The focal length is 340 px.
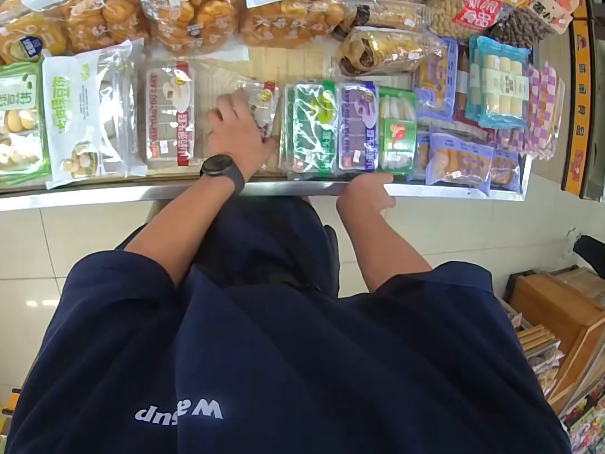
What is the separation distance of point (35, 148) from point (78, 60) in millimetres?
140

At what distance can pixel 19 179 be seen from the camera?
0.364 m

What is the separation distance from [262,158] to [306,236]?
0.466ft

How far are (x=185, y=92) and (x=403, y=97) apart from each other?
38.5cm

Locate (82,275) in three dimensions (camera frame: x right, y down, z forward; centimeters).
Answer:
(-21.6, 4.7, 28.1)

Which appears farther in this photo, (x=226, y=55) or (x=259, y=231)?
(x=226, y=55)

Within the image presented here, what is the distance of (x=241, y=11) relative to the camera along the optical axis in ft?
1.443

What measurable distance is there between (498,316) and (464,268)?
69 mm

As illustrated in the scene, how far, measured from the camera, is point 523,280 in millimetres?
1966

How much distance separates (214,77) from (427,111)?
40.5cm

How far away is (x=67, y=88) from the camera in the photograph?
35.2cm

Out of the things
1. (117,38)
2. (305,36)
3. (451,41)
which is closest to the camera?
(117,38)

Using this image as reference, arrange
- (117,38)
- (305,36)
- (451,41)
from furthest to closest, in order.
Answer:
1. (451,41)
2. (305,36)
3. (117,38)

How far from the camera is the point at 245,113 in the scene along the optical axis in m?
0.518

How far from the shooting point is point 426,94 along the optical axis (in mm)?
595

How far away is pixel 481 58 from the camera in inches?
21.59

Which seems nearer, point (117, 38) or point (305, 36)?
point (117, 38)

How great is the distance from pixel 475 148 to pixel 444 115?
9.1 centimetres

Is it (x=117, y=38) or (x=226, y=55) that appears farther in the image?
(x=226, y=55)

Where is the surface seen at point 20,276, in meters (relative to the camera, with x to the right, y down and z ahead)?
(-1.318, 0.223, 1.179)

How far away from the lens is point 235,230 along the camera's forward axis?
433 millimetres

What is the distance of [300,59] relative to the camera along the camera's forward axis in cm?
56.3

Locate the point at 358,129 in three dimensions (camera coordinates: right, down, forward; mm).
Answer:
(102, -172, 579)
